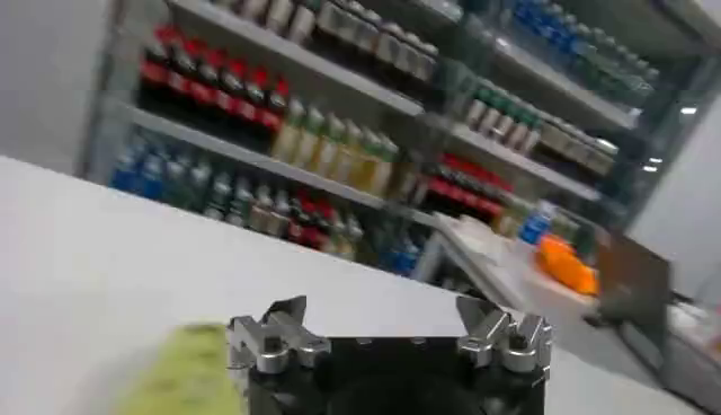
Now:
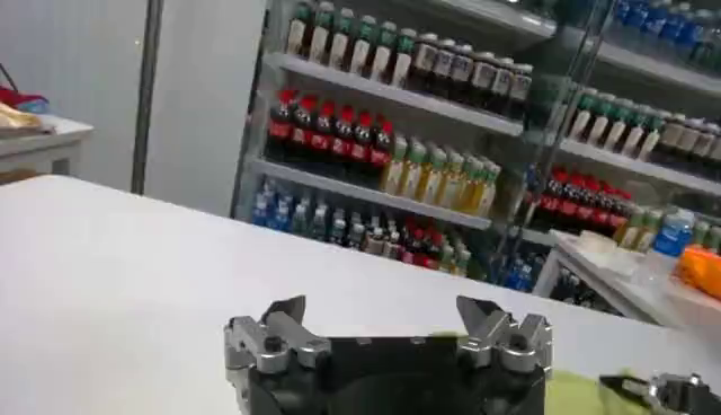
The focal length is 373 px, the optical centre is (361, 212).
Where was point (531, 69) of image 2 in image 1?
[436, 51]
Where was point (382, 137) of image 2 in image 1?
[276, 98]
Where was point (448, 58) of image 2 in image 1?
[355, 23]
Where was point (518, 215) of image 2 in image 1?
[411, 197]
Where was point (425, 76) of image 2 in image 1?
[328, 38]
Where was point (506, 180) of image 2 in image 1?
[401, 161]
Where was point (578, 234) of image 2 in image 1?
[460, 218]
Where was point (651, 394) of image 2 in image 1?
hidden
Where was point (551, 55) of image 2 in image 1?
[456, 41]
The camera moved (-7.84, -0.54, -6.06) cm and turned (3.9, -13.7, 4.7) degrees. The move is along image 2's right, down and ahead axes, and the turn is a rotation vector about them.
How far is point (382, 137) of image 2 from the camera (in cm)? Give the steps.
In image 1: (276, 98)
Lens distortion: small
Corrected for the turn = (276, 98) rotated by (-3.9, 13.7, -4.7) degrees = (360, 131)
Disparity in x = 360 - 382 = -22 px
Pixels from centre = 360 - 361 = -1 px
Depth = (focal length · move right - pixels from centre · move ahead) / disparity = (373 · (-7.84) - (-1) · (-6.06)) / (-22) = (-2924.32 - 6.06) / (-22) = -2930.38 / (-22) = 133.2 cm
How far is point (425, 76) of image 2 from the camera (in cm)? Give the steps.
In image 1: (328, 38)
Lens distortion: small
Corrected for the turn = (328, 38) rotated by (-3.9, 13.7, -4.7) degrees = (404, 67)
Disparity in x = 404 - 425 = -21 px
Pixels from centre = 404 - 361 = 43 px
Depth = (focal length · move right - pixels from centre · move ahead) / disparity = (373 · (-7.84) - 43 · (-6.06)) / (-21) = (-2924.32 - (-260.58)) / (-21) = -2663.74 / (-21) = 126.8 cm
